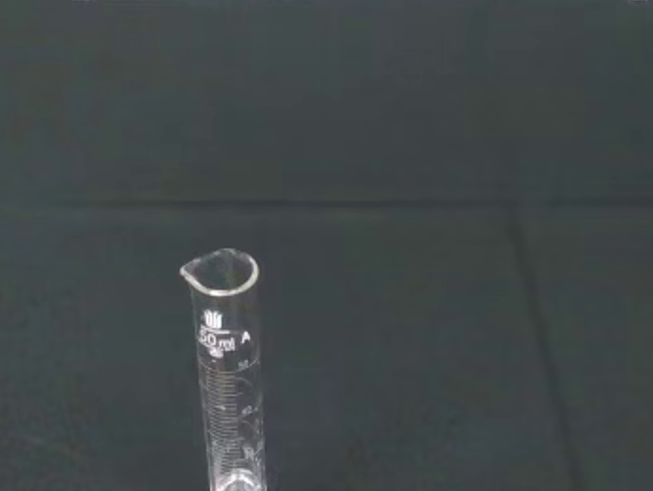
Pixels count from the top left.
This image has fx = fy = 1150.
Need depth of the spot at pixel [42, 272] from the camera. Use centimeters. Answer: 74 cm.
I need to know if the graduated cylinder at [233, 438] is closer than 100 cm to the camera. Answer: Yes.
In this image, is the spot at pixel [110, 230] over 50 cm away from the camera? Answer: Yes.
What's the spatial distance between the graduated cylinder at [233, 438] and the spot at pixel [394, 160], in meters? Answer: 0.38 m.
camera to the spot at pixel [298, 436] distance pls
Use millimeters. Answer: 640 mm.
